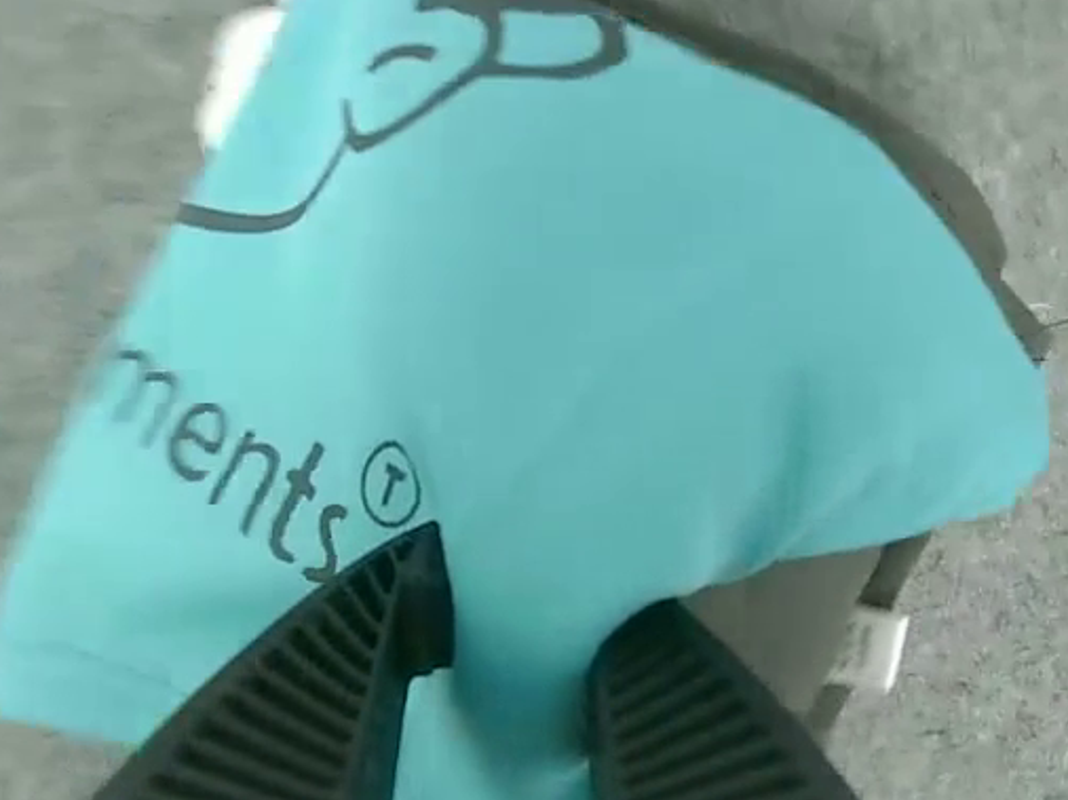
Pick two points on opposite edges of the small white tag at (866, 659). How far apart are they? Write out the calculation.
Real span ≈ 2.5 cm
Endpoints: (859, 690), (879, 610)
Apparent span = √((879 - 859)² + (690 - 610)²) = 82 px
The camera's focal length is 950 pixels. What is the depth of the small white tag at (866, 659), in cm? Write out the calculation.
Distance from the camera = focal length · real span / apparent span = 950 · 2.5 / 82 = 29.0 cm
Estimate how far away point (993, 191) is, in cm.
28.5
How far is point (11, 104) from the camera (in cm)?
24.3
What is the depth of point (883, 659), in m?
0.28
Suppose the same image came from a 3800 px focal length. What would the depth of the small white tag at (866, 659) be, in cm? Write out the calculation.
Distance from the camera = focal length · real span / apparent span = 3800 · 2.5 / 82 = 115.9 cm
